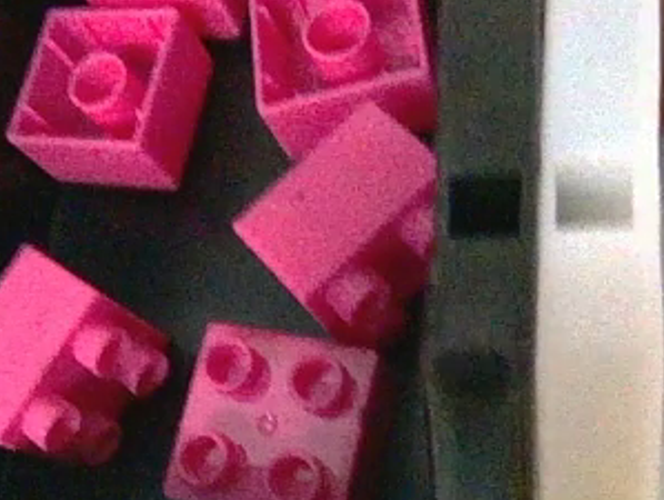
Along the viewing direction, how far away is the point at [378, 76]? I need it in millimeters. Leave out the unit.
152

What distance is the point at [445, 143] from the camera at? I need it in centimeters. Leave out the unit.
8.8

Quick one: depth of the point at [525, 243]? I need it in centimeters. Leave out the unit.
8.2

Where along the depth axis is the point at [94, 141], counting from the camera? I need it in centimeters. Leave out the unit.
16.8

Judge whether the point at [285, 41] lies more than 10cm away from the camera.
yep

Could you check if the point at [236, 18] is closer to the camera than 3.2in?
nope

